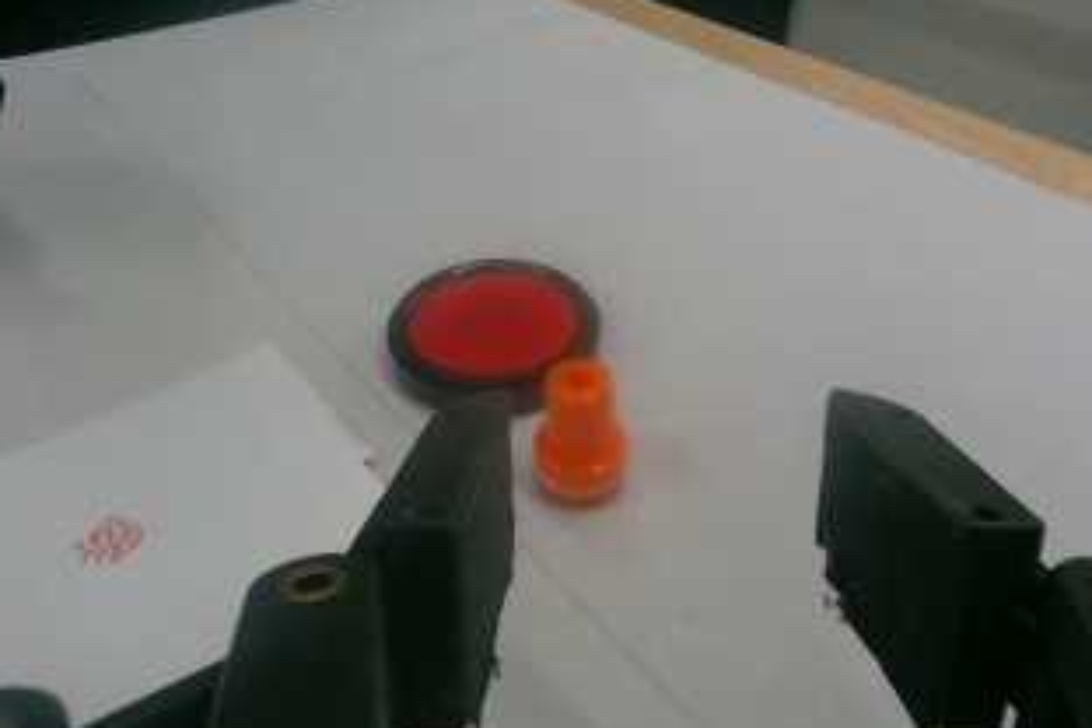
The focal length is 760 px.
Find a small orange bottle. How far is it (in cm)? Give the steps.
Location: (579, 435)
Endpoints: (582, 358), (582, 505)
Size in pixels = 505 − 358 = 147 px
Actual size ≈ 4.0 cm
Depth = focal length × actual size ÷ size in pixels = 760 × 4.0 ÷ 147 = 20.7 cm
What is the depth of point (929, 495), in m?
0.075
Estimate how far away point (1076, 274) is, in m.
0.295
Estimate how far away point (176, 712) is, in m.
0.063
